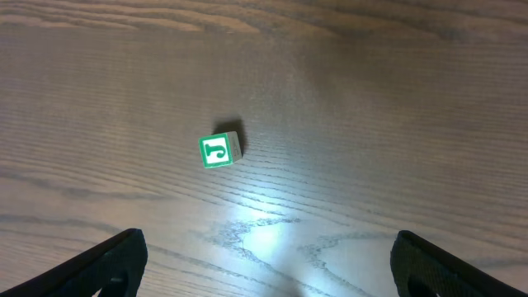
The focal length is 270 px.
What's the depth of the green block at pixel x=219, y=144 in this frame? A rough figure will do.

I'd say 25 cm.

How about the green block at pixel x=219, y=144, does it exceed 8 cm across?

no

